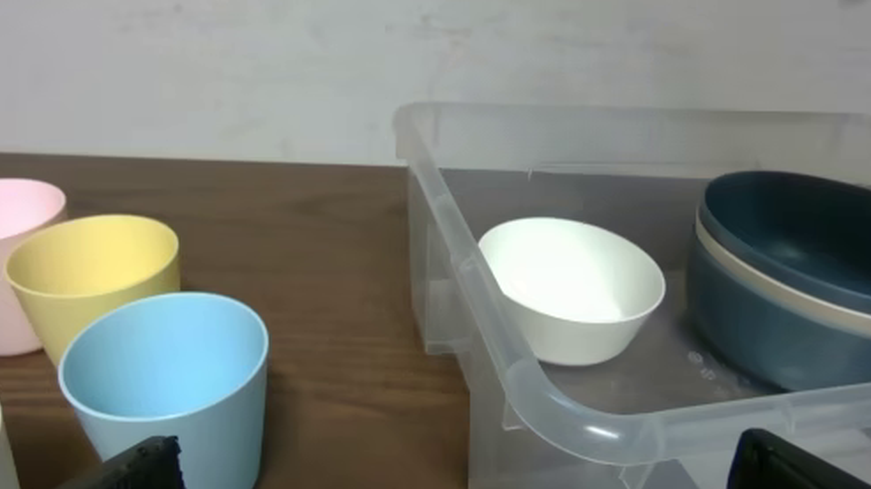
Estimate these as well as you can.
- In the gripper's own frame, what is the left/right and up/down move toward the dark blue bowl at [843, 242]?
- 29.0 cm to the right, 9.8 cm down
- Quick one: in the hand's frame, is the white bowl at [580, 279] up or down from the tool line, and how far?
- 12.1 cm down
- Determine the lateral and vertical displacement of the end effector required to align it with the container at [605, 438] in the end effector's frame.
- 4.3 cm to the right, 3.6 cm down
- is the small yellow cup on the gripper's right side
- No
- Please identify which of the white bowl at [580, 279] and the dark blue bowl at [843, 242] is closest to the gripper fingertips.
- The white bowl
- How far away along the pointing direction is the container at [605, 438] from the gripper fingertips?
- Approx. 4.4 cm
